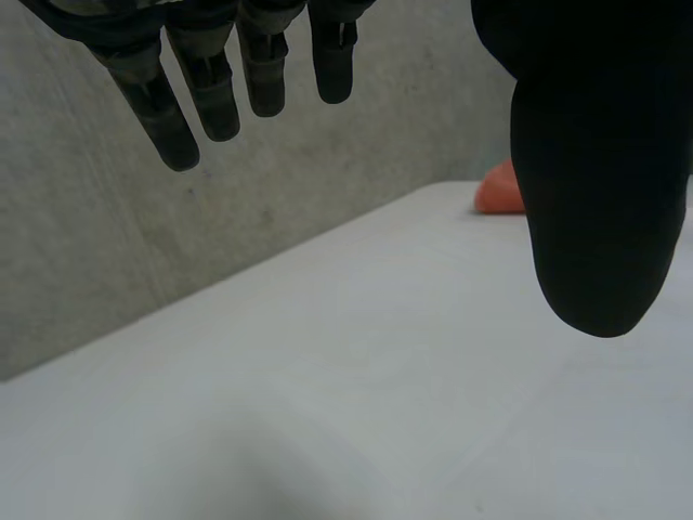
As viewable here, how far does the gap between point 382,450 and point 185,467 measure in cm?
15.0

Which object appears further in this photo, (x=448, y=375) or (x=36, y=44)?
(x=36, y=44)

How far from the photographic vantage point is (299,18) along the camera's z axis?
733 millimetres

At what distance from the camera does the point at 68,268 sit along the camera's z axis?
1.888 ft

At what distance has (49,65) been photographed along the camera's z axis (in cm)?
53.1

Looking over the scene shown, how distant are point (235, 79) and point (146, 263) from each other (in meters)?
0.321

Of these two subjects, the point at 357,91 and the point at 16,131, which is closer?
the point at 16,131

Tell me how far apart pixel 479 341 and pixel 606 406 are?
11.4 centimetres

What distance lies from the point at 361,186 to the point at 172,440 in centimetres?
62.9

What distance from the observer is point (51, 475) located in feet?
1.135

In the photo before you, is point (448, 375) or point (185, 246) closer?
point (448, 375)

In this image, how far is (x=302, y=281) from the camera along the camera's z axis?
0.608m

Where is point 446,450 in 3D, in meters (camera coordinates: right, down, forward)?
(0.064, 0.120, 0.272)

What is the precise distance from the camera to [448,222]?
2.247ft

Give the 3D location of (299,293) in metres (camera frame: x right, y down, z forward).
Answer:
(-0.065, 0.040, 0.572)

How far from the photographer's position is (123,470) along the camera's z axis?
12.91 inches

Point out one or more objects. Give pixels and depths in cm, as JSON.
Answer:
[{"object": "orange cloth", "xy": [500, 190], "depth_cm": 64.7}]

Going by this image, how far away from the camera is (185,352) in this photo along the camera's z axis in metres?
0.493
